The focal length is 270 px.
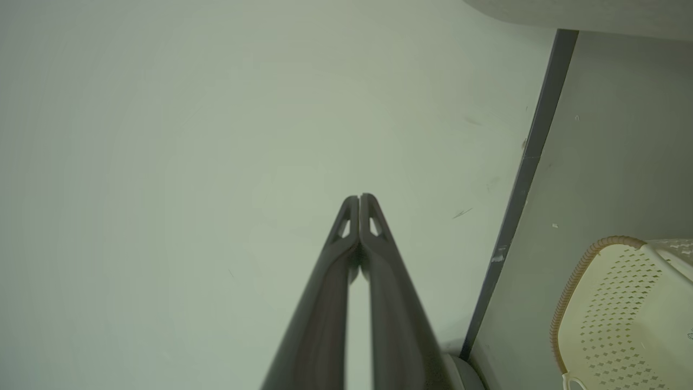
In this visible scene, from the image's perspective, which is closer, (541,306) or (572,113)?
(572,113)

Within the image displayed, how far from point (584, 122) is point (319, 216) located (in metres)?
0.57

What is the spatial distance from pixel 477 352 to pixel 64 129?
140.7cm

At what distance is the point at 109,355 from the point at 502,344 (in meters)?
1.27

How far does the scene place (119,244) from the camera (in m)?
0.58

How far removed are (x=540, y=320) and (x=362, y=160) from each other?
61.7 cm

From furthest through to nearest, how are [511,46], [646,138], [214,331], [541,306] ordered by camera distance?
[214,331] → [541,306] → [511,46] → [646,138]

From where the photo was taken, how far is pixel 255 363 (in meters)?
0.96

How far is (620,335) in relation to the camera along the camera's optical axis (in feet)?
1.36

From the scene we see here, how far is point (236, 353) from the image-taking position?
35.57 inches

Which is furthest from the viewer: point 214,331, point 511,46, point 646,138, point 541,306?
point 214,331

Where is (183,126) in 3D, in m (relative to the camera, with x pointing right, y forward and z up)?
(-0.298, 0.472, 0.118)

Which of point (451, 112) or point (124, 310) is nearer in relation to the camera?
point (451, 112)

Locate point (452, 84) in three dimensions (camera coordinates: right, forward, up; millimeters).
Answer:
(193, 501, 201)

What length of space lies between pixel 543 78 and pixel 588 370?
0.52 metres

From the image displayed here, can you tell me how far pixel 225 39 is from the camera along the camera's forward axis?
41.7 cm

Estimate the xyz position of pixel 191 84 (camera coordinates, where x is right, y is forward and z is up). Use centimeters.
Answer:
(-26.5, 44.0, 18.1)

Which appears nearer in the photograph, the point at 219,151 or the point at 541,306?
the point at 219,151

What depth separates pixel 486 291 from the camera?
907 mm

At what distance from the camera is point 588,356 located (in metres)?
0.41

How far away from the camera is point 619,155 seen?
427mm

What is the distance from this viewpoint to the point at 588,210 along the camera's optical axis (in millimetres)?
502

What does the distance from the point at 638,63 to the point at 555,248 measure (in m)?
0.39
